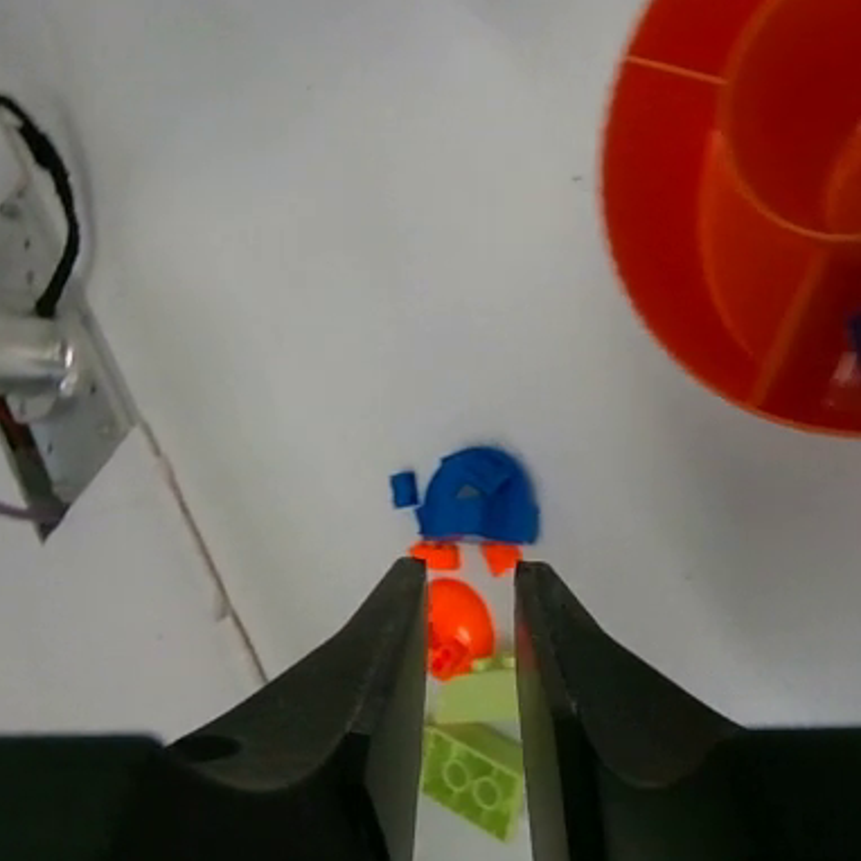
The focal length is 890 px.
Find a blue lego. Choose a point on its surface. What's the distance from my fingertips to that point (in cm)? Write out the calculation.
Where the fingertips would meet: at (468, 581), depth ~ 14.9 cm
Blue lego: at (481, 492), depth ~ 36.8 cm
Forward = object depth - fingertip depth = 36.8 - 14.9 = 21.9 cm
Right of the fingertips ~ 0.1 cm
Down from the fingertips ~ -0.5 cm
Straight-line distance = sqrt(forward**2 + right**2 + down**2) = sqrt(21.9**2 + 0.1**2 + (-0.5)**2) = 21.9 cm
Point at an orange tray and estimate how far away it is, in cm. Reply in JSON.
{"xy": [686, 91], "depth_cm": 25.5}
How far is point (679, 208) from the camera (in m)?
0.271
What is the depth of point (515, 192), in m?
0.373
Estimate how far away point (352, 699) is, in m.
0.089
